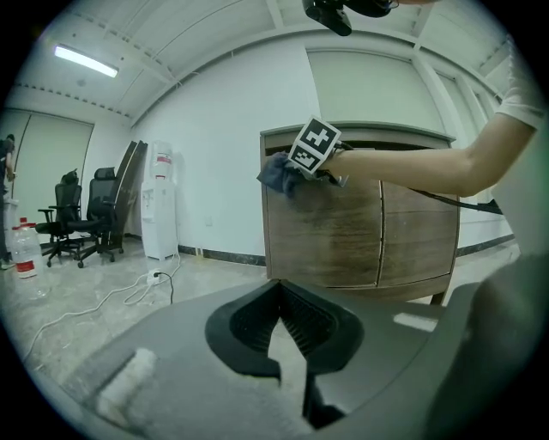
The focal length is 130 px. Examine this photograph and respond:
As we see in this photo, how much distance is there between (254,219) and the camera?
102.0 cm

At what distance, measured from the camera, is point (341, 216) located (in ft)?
1.18

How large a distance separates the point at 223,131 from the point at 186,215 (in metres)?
0.94

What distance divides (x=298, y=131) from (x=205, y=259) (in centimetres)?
129.5

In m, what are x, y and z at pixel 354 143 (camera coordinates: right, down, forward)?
(0.253, -0.228, 0.336)

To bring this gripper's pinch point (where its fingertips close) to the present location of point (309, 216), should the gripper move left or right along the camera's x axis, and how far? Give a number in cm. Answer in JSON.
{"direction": "right", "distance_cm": 9.9}

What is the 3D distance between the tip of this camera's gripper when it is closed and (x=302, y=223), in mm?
295

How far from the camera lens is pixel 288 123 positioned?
35.07 inches

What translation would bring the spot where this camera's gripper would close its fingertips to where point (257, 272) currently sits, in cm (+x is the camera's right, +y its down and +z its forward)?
(-13.3, 37.6, 81.9)

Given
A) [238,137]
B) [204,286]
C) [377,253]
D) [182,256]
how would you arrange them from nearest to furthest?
1. [377,253]
2. [204,286]
3. [238,137]
4. [182,256]

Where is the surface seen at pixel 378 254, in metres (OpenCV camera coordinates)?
(0.326, 0.120, 0.330)

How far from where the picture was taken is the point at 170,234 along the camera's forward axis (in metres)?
1.19

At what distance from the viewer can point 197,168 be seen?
3.822ft

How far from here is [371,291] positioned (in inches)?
13.18

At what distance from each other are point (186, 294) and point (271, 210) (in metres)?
0.73

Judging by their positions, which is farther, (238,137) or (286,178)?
(238,137)

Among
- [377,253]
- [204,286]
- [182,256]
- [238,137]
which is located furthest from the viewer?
[182,256]

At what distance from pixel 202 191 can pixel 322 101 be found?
4.841 ft

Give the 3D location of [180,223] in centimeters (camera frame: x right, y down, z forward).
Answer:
(-106.5, 7.5, 128.0)

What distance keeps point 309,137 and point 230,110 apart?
4.333ft

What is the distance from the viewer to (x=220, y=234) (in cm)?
112.1

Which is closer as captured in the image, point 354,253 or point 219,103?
point 354,253

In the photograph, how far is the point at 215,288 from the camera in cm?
71.3

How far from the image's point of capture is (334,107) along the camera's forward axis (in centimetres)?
95.4

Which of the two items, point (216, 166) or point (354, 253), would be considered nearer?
point (354, 253)

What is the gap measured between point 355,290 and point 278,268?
0.892 ft

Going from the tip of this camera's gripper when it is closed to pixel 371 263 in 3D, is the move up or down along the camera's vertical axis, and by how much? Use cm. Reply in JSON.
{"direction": "down", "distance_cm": 9.5}
